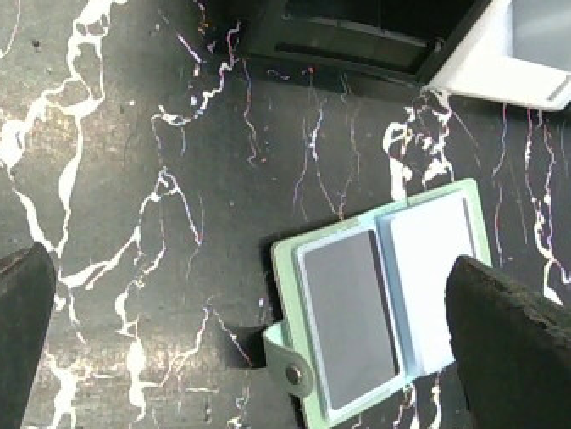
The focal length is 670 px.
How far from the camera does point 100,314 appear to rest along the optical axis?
294mm

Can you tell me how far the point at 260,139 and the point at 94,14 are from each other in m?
0.102

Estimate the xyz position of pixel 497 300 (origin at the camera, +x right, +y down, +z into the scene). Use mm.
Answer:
(37, 15, 120)

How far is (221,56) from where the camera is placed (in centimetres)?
32.8

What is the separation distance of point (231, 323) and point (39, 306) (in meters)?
0.196

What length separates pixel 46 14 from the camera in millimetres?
280

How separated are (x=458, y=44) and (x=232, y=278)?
172 mm

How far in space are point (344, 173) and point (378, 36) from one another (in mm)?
79

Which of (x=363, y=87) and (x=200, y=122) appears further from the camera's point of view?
(x=363, y=87)

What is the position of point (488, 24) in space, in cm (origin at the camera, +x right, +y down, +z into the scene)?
(10.6, -10.0, 34.8)

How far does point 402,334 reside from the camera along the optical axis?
0.386 m

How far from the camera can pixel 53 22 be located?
0.282 meters

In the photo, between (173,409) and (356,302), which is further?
(356,302)

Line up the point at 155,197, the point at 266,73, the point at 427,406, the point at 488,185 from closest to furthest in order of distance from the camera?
the point at 155,197 < the point at 266,73 < the point at 427,406 < the point at 488,185

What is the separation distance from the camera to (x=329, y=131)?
0.366 meters

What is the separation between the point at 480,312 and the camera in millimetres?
128

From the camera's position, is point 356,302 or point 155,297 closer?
point 155,297

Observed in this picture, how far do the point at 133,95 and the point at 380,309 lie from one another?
0.178 metres

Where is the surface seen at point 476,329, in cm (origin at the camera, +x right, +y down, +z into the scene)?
(3.6, 2.2, 13.0)

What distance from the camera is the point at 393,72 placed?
359mm

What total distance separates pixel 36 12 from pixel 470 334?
0.232m

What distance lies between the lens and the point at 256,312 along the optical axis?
340mm

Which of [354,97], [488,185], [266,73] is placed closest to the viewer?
[266,73]
